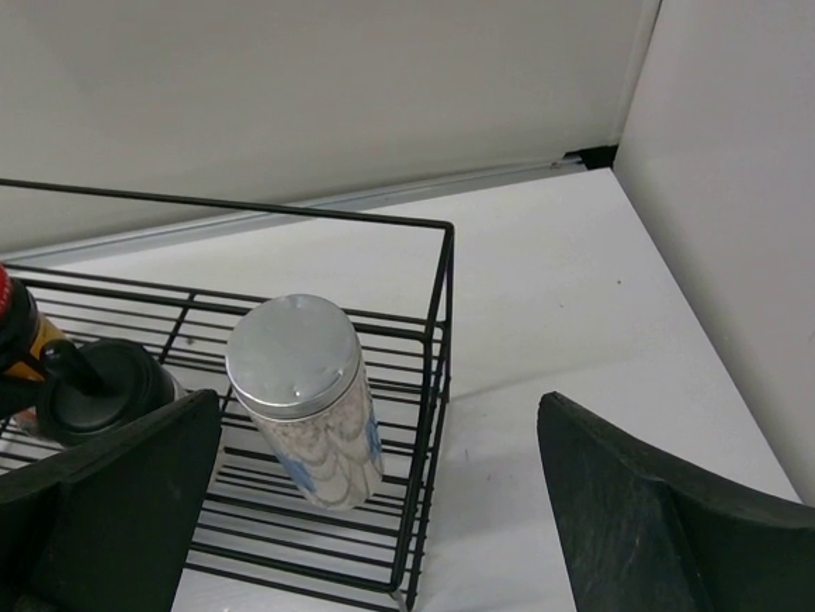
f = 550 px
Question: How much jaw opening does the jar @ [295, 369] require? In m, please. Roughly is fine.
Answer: 0.05

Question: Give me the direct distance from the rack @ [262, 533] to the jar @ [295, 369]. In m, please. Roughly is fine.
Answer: 0.30

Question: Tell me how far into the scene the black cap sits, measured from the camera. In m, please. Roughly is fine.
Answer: 0.27

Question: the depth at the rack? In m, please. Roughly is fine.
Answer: 0.48

